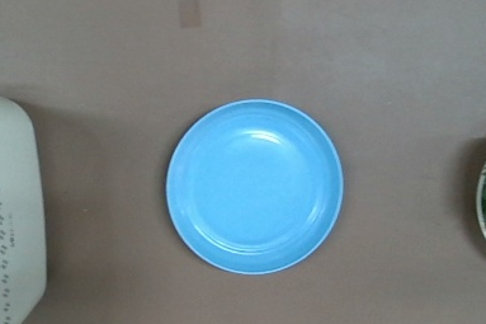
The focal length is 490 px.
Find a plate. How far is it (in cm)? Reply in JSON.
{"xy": [254, 182], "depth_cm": 56.5}
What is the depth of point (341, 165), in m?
0.575
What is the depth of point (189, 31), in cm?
54.0
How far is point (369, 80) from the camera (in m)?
0.559
